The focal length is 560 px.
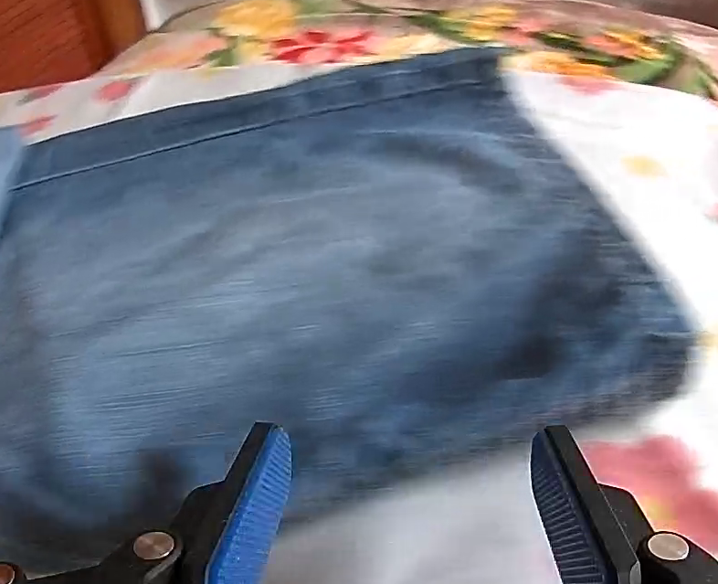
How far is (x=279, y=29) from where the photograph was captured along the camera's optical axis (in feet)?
4.13

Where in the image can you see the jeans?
(279,267)

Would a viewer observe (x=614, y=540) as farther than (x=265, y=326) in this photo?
No

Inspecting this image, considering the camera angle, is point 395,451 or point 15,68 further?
point 15,68

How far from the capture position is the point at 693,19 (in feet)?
5.27

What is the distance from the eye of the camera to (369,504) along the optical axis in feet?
0.70

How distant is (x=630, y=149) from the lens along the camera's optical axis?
34.2 centimetres

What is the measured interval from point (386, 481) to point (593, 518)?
13.9 centimetres

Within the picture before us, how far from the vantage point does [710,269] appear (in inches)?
10.52

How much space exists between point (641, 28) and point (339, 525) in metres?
1.36

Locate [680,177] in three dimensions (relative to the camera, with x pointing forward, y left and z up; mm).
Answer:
(321, -203, 74)

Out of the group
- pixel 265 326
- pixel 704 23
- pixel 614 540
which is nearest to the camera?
pixel 614 540

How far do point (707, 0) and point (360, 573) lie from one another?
2122 millimetres

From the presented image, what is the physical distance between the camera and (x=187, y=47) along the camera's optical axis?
1238 millimetres

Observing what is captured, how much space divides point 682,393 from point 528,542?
0.10 meters

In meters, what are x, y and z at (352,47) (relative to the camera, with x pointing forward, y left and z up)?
(1.147, 0.022, 0.519)

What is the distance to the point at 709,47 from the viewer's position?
107.9cm

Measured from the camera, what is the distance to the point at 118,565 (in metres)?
0.07
